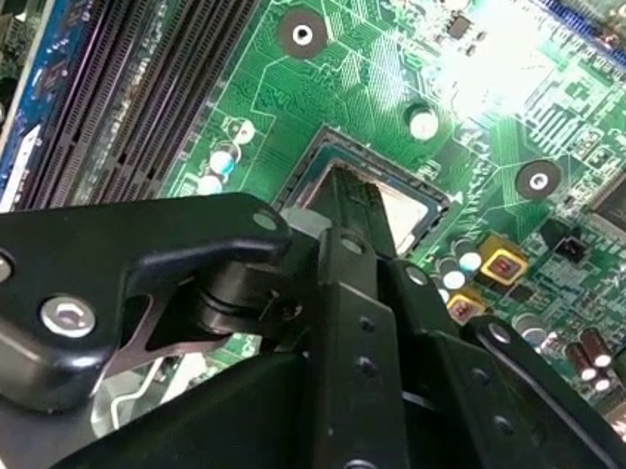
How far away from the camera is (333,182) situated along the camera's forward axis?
0.149 metres

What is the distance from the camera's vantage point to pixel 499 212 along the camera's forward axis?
16.7 cm

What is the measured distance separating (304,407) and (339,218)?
0.205 ft

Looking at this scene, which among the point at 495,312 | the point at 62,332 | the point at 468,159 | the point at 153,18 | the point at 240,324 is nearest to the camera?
the point at 62,332

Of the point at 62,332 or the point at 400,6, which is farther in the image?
the point at 400,6

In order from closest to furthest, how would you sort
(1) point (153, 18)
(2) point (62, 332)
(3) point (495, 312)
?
(2) point (62, 332) → (1) point (153, 18) → (3) point (495, 312)

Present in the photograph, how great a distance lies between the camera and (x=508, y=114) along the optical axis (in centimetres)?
15.2

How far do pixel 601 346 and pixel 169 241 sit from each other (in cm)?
14.7

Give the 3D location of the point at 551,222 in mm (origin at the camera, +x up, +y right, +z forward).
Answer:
(3, 68, 168)

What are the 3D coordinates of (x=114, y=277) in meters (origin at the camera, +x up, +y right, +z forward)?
(-0.006, -0.027, 0.080)

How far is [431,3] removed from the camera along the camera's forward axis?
13.8cm

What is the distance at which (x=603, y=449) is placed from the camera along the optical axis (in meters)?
0.097

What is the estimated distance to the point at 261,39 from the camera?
5.61 inches

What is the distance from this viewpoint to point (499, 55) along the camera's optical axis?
144 mm

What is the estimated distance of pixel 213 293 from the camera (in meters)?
0.109

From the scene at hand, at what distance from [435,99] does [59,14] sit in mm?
89

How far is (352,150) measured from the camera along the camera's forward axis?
6.09 inches

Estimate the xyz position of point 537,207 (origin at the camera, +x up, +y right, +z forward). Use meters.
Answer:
(0.007, 0.063, 0.166)

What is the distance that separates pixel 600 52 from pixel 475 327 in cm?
7.7

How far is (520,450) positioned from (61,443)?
2.35 inches

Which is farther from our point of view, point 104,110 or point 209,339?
point 104,110

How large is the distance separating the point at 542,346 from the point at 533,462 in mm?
123

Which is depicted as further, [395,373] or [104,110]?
[104,110]
